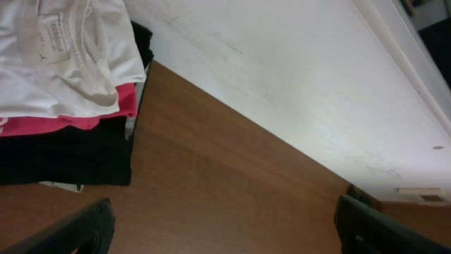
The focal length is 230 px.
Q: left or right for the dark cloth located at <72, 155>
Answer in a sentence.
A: The answer is left.
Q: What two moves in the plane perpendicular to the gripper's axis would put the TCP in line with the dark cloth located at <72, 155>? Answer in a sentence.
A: The gripper should go 22.9cm to the left and 11.4cm down.
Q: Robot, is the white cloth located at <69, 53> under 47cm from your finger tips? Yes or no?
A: yes
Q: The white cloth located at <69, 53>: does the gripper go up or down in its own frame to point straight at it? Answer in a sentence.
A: Move the gripper up.
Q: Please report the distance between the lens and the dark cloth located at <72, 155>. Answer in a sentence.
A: It's roughly 33.8cm from the lens.
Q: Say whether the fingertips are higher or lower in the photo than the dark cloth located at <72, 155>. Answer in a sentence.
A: The fingertips are lower in the photo.
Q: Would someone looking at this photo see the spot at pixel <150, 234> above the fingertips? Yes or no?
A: No.
